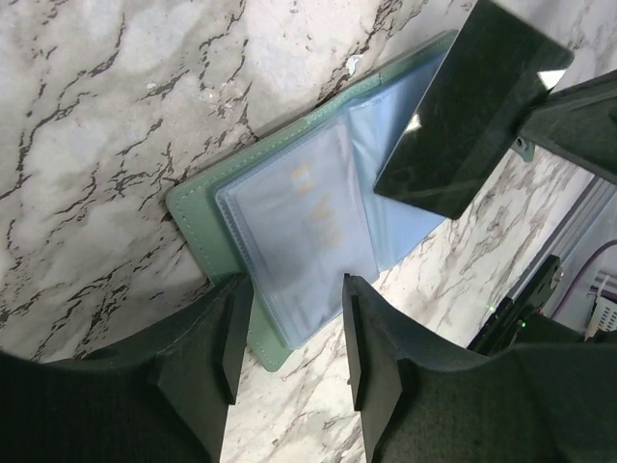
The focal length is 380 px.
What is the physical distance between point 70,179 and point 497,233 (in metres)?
0.309

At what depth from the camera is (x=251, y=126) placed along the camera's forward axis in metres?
0.134

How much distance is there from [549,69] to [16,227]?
0.198 meters

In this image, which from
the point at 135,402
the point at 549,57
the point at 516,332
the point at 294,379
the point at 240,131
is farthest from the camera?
the point at 516,332

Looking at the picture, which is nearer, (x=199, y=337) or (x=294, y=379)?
(x=199, y=337)

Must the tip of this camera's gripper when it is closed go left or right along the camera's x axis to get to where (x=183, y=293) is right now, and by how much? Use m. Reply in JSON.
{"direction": "left", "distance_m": 0.041}

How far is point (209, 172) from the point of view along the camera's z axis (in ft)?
0.412

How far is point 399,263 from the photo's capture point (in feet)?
0.759

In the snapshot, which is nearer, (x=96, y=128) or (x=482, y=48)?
(x=96, y=128)

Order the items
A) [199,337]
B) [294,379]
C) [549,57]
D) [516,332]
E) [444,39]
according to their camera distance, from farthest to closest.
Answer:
[516,332] → [294,379] → [444,39] → [549,57] → [199,337]

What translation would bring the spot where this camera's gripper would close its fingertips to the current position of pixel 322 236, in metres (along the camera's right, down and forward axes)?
(0.011, -0.019, 0.013)

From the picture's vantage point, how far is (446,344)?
0.082 m

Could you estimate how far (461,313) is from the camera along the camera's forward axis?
32.8 centimetres

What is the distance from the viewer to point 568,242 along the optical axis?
475 millimetres

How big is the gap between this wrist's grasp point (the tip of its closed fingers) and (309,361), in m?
0.078

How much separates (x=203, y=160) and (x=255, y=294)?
5.8cm

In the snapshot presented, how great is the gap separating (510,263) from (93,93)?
0.370m

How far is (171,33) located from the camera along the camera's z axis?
4.20 inches

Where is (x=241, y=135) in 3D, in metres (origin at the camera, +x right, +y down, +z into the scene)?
(-0.025, -0.035, 0.132)

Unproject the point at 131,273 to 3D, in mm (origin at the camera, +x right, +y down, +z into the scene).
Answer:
(-60, 12, 125)

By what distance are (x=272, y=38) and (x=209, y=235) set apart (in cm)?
7.1

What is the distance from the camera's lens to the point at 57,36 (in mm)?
91

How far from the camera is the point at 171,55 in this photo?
10.9 centimetres

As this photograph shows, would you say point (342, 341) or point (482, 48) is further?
point (342, 341)

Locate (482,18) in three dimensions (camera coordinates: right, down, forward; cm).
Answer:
(6.3, -8.0, 13.8)

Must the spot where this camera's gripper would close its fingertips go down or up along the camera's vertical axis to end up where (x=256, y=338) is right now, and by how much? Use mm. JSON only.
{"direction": "down", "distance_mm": 26}

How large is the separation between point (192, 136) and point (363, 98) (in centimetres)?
7.2
